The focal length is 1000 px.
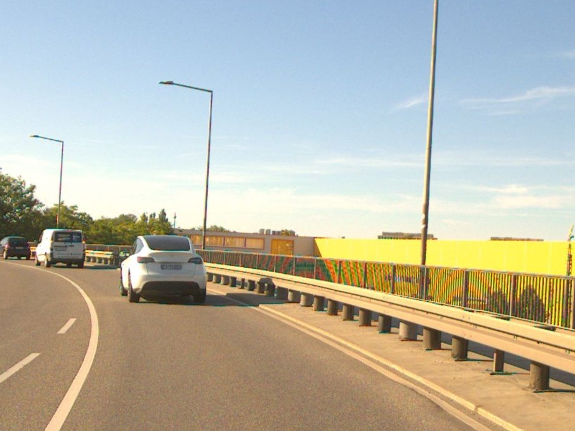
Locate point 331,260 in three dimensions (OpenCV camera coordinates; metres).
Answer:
(1.37, 1.35, 31.35)

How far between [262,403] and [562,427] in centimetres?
282

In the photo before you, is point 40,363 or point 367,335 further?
point 367,335

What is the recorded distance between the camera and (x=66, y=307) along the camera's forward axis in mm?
22244

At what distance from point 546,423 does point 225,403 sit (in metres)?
2.95

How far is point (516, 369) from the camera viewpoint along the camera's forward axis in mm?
11278

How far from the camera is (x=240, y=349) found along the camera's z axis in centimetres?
1402

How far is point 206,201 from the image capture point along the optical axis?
4924 centimetres

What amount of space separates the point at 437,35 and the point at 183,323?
1020cm

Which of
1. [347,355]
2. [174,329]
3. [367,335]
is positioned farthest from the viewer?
[174,329]

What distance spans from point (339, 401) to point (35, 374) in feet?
12.3

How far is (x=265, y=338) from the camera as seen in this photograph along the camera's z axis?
15896 mm

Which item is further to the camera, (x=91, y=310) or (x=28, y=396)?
(x=91, y=310)

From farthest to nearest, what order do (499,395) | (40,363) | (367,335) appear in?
1. (367,335)
2. (40,363)
3. (499,395)

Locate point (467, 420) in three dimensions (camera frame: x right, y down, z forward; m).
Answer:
(1.54, 1.67, 8.55)

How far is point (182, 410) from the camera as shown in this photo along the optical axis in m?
8.90

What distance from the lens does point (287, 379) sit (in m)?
11.1

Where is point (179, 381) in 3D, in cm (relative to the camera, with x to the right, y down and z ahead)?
(-116, 171, 1081)

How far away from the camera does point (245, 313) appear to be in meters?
21.1

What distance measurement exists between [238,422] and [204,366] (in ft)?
12.7

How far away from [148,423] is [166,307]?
14.8 meters

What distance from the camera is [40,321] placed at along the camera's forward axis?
18.7m

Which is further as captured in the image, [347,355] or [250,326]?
[250,326]
